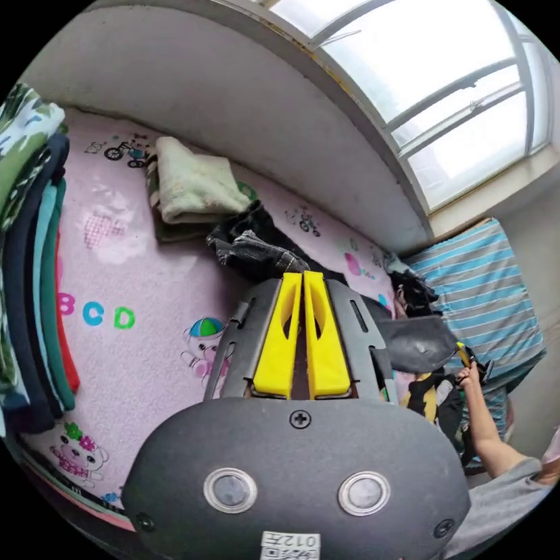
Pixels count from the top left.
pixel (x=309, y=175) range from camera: 899mm
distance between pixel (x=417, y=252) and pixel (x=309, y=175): 1534mm
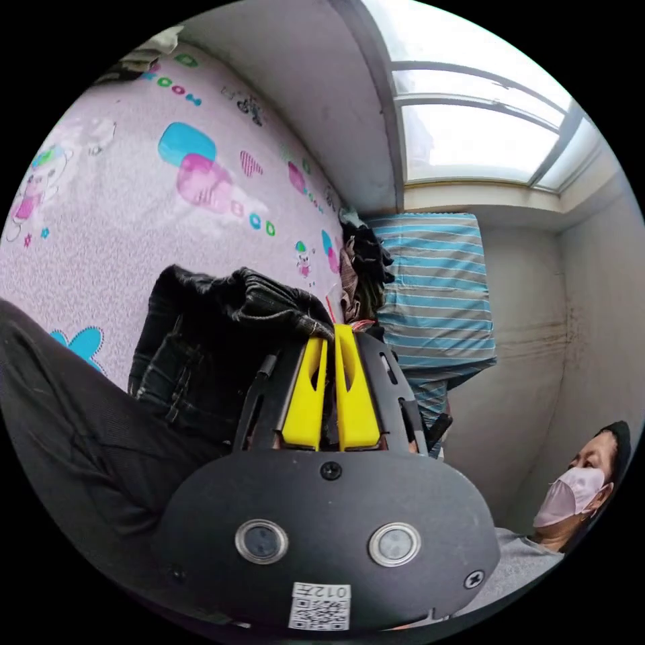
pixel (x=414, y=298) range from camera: 1426mm
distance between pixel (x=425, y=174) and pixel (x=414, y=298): 1265mm
